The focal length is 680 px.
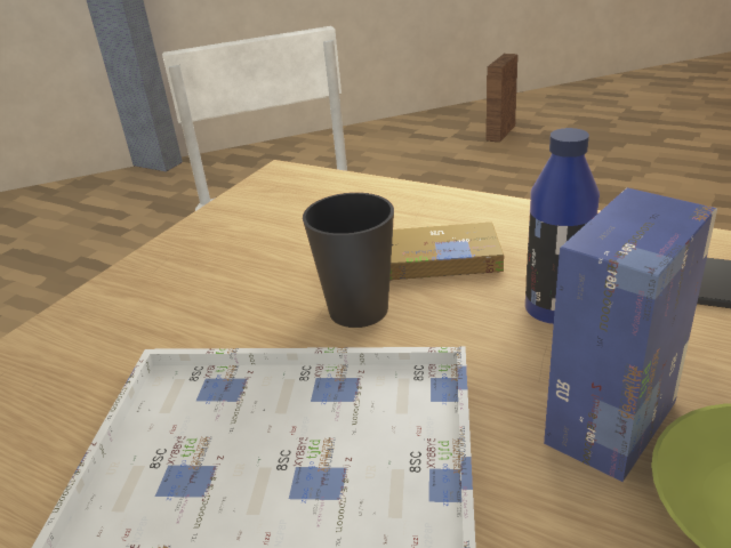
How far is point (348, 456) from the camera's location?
500mm

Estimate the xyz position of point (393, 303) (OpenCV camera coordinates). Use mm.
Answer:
(27, 28, 666)

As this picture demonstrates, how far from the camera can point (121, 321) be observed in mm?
678

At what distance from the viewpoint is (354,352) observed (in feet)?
1.91

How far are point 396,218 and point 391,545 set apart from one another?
448 millimetres

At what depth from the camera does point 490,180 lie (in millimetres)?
2832

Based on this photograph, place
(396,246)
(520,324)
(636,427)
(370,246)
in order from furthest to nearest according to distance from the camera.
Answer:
1. (396,246)
2. (520,324)
3. (370,246)
4. (636,427)

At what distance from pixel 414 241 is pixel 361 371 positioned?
0.634 feet

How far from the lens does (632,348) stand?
40.8cm

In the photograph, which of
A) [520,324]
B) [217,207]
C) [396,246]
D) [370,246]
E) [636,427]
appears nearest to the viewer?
[636,427]

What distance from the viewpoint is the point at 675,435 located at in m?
0.47

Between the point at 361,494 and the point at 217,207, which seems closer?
the point at 361,494

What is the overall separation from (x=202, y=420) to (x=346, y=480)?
13.5cm

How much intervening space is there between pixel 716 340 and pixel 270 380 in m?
0.38

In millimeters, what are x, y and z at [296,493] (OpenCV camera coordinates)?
(-48, 153, 475)

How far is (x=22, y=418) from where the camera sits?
1.866ft

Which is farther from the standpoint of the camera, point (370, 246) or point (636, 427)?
point (370, 246)

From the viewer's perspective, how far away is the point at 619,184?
270.8 centimetres

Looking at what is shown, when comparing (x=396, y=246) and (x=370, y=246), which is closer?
(x=370, y=246)

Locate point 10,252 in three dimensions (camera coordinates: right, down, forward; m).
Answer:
(-1.373, -0.082, 2.642)

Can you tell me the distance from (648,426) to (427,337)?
0.21 meters

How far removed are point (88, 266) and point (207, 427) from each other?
216.1 cm

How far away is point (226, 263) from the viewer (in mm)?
757
